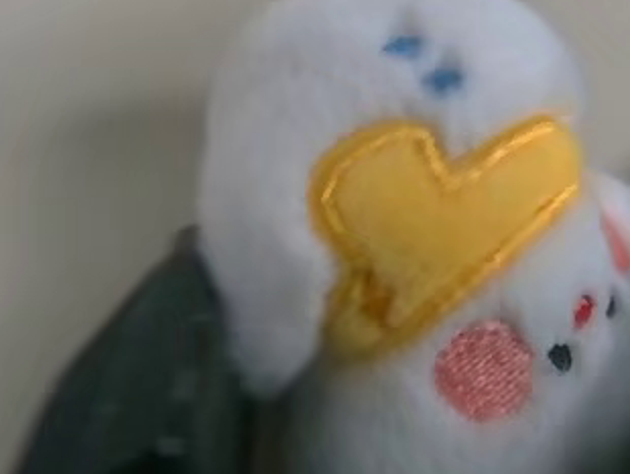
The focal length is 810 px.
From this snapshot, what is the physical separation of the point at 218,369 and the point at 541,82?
43 millimetres

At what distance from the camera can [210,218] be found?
0.266ft

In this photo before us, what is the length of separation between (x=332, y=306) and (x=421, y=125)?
0.019m

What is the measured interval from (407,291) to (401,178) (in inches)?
0.42

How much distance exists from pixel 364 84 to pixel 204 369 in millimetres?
31

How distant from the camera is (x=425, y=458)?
76 millimetres

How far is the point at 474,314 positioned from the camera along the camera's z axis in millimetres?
76

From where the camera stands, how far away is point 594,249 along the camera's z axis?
0.079 metres

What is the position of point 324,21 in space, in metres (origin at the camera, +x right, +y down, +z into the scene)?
(0.001, -0.022, 0.081)

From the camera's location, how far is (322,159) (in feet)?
0.252

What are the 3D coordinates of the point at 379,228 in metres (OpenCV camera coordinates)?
(0.006, -0.001, 0.076)

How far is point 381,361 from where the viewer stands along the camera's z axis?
76 millimetres

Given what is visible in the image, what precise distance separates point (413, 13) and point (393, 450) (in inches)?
1.72

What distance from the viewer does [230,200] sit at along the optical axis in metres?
0.079

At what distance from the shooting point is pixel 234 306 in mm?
80

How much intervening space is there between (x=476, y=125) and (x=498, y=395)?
26 millimetres

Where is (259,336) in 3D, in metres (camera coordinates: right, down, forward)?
(-0.005, 0.009, 0.079)

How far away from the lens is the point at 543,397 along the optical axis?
0.077m
